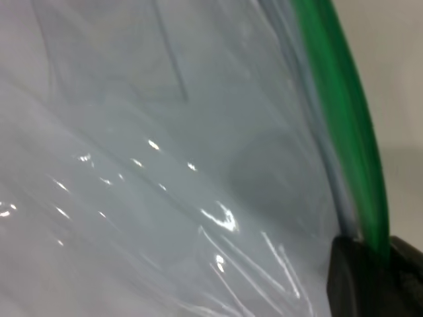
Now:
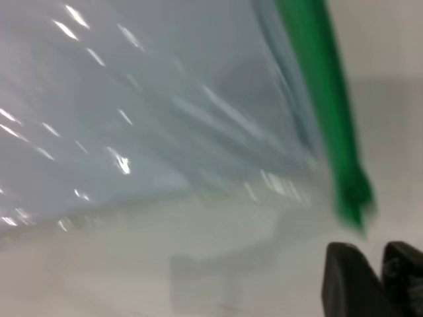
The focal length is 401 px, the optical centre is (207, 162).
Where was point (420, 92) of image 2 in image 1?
out of view
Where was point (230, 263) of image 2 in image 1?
out of view
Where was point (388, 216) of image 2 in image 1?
out of view
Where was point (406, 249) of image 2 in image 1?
on the gripper
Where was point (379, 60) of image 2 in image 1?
[393, 198]
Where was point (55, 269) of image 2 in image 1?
out of view
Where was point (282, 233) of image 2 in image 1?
out of view
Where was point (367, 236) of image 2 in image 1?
out of view
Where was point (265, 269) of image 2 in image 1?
out of view
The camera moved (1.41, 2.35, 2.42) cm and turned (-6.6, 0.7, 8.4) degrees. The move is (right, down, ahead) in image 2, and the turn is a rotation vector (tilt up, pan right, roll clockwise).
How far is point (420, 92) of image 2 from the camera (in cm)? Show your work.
In image 1: out of view, so can't triangulate
Depth by eye ≈ 16.3 cm
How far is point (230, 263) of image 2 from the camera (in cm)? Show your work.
In image 1: out of view, so can't triangulate
Depth by eye ≈ 17.5 cm
